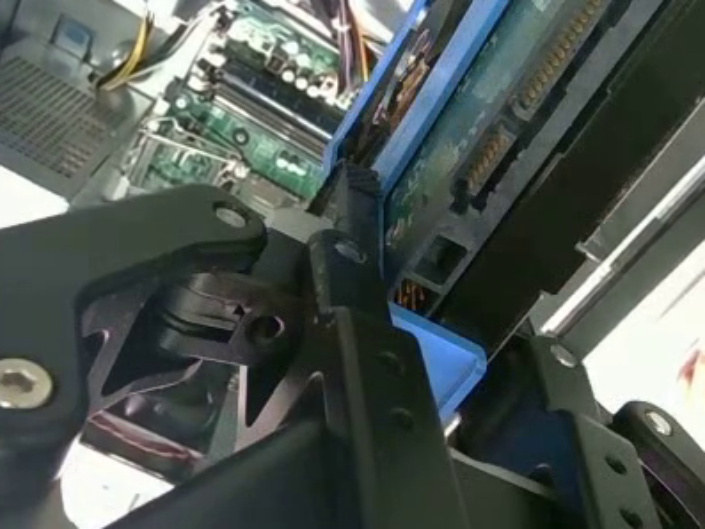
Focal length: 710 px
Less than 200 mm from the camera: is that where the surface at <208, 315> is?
yes
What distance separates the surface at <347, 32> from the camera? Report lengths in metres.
0.378 m
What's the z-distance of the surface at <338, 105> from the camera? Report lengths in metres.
0.438 m
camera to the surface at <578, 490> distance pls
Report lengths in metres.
0.087 m
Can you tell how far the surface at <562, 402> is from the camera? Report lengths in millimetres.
111 mm
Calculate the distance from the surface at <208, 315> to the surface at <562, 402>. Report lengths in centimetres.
5.7 cm
